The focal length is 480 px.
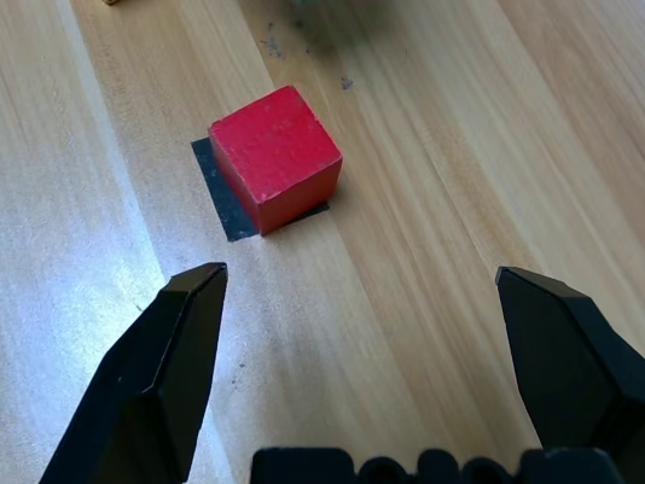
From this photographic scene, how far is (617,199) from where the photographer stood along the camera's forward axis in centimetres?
24.1

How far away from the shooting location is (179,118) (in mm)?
234

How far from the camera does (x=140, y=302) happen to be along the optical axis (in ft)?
0.670

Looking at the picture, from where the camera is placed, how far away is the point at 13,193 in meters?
0.214

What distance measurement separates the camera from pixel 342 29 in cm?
26.1

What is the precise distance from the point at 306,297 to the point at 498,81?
0.522ft

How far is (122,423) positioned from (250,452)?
0.128 m

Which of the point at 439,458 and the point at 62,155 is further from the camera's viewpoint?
the point at 62,155

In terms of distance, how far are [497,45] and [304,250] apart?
0.162 metres

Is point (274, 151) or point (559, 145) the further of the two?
point (559, 145)

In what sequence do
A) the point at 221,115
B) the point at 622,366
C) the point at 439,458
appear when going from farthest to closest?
the point at 221,115 → the point at 622,366 → the point at 439,458

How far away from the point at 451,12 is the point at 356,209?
13.5 cm

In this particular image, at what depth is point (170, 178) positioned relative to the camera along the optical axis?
0.734 feet

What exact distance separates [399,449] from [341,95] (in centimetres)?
17.1

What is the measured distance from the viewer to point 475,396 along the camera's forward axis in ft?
0.668

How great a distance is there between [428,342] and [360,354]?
31mm

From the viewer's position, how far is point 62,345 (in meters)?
0.195

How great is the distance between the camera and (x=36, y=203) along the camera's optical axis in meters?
0.214

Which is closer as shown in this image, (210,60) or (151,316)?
(151,316)

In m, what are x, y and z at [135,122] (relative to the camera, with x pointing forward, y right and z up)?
(0.231, -0.090, 0.058)

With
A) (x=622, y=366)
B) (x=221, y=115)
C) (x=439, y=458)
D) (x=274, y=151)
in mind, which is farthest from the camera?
(x=221, y=115)

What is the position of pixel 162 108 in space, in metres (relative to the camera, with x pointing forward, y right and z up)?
(0.235, -0.078, 0.066)

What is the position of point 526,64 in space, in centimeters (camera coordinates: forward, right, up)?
(26.5, 11.3, 9.8)
